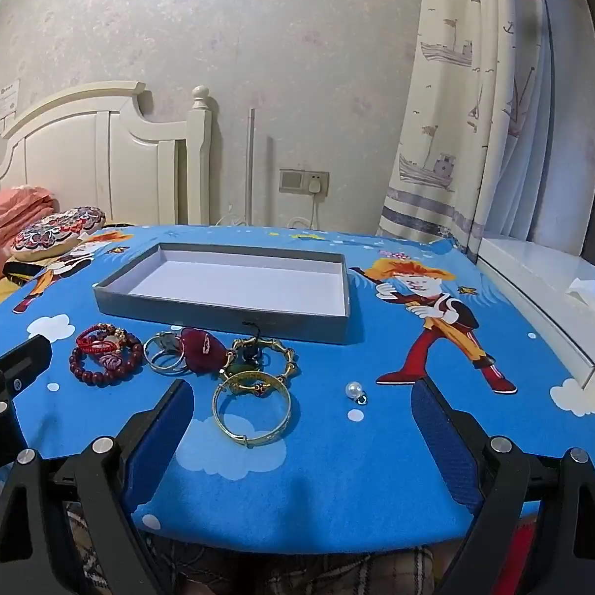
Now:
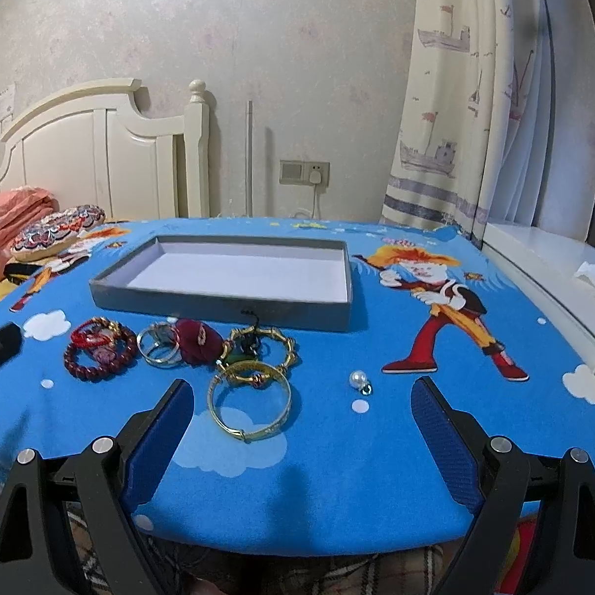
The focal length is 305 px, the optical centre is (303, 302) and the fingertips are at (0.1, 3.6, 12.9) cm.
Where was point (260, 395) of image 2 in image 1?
[262, 404]
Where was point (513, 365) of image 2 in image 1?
[502, 378]
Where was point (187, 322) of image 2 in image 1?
[192, 331]
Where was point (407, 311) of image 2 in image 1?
[401, 324]
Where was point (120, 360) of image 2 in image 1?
[126, 367]
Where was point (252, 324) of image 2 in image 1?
[254, 335]
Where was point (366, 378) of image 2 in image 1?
[362, 389]
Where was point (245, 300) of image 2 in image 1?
[247, 311]
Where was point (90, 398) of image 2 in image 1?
[94, 401]
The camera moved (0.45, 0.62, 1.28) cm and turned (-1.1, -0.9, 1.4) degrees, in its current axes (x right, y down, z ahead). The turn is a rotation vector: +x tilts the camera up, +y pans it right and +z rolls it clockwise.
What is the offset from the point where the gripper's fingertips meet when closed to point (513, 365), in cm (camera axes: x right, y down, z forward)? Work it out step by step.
Match in image 1: (502, 378)
Lens distortion: too large to triangulate
Depth ≈ 24.1 cm
Right of the camera ≈ 20.5 cm
Down from the camera ≈ 6.1 cm
Offset = (right, down, depth) − fingertips = (20.5, 6.1, 24.1) − (0.1, 3.6, 12.9) = (20.4, 2.5, 11.2) cm
If I closed now, would that point be between the fingertips? no
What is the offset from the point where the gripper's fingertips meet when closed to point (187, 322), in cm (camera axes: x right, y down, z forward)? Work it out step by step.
Match in image 1: (192, 331)
Lens distortion: small
Corrected for the turn = (192, 331) rotated by (1.1, 0.9, -1.4) degrees = (198, 328)
Parallax in x = 198 − 187 = 11 px
Pixels from centre = 198 − 303 = -105 px
Depth = (focal length × move right − pixels from centre × move ahead) ÷ parallax = (305 × 0.45 − (-105) × 1.28) ÷ 11 = (137.25 − (-134.4)) ÷ 11 = 271.65 ÷ 11 = 24.7 cm
Right of the camera ≈ -9.9 cm
Down from the camera ≈ 1.7 cm
Offset = (right, down, depth) − fingertips = (-9.9, 1.7, 24.7) − (0.1, 3.6, 12.9) = (-10.0, -1.9, 11.8) cm
If I closed now, would that point be between the fingertips? no
